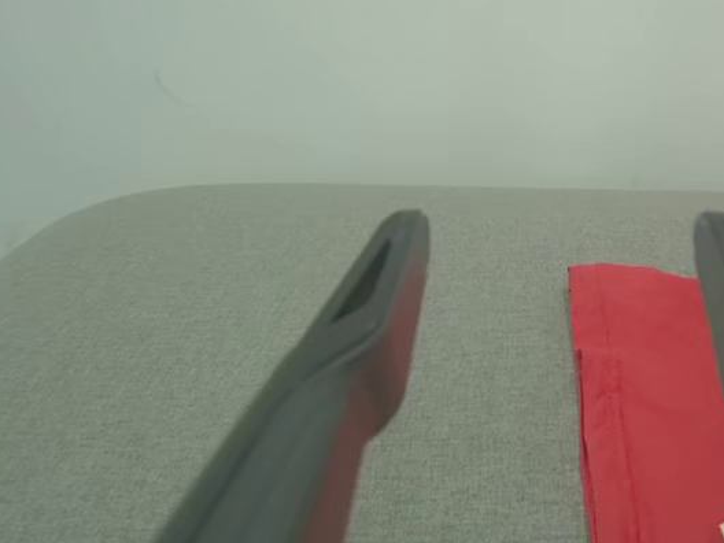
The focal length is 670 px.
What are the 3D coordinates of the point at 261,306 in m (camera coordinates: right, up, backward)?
(-0.051, -0.018, -0.385)

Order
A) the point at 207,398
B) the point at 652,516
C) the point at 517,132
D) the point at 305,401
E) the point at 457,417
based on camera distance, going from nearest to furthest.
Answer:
the point at 305,401, the point at 652,516, the point at 457,417, the point at 207,398, the point at 517,132

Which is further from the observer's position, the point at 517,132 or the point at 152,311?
the point at 517,132

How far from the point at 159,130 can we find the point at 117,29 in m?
0.102

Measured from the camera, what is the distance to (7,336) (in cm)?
40.5

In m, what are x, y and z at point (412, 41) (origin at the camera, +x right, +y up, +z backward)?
(0.046, 0.219, -0.623)

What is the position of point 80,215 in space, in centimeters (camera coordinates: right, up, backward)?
(-19.8, 4.3, -54.1)

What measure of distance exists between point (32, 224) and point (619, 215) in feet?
2.097

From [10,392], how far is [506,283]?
24.4cm

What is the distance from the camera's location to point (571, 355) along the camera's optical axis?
0.309 m

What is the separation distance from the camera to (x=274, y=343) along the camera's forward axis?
355mm

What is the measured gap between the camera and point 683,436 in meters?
0.256

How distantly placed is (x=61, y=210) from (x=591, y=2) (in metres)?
0.591

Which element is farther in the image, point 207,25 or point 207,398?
point 207,25

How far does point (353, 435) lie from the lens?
8.2 cm

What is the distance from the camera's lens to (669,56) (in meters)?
0.575

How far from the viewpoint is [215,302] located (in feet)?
1.296

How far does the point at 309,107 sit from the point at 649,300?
0.440 m

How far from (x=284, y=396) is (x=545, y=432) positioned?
219 millimetres

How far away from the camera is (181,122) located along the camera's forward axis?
0.711m

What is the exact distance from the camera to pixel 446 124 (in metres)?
0.656

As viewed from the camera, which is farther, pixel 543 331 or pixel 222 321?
pixel 222 321

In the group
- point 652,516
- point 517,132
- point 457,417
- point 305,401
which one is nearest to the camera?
point 305,401
